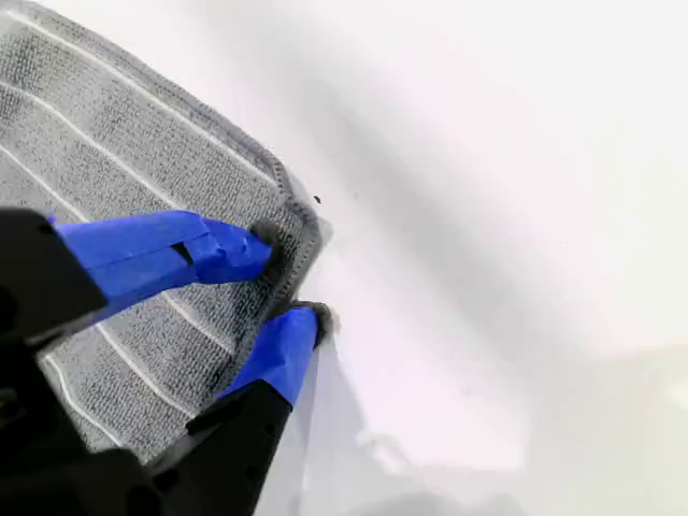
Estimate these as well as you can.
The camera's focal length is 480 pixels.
The spot at pixel [550, 36] appears at a camera distance of 12.2 centimeters.
The spot at pixel [611, 104] sits 11.9 centimeters from the camera.
The distance between the lens and the spot at pixel [495, 467] is 13.4 centimeters.
Of the pair the spot at pixel [362, 410] and the spot at pixel [642, 74], the one farther out is the spot at pixel [362, 410].
Between the spot at pixel [632, 260] and the spot at pixel [271, 127], the greater distance from the camera belongs to the spot at pixel [271, 127].
The 3D distance between the spot at pixel [632, 260] and the spot at pixel [362, 410] comes to 8.3 centimeters.
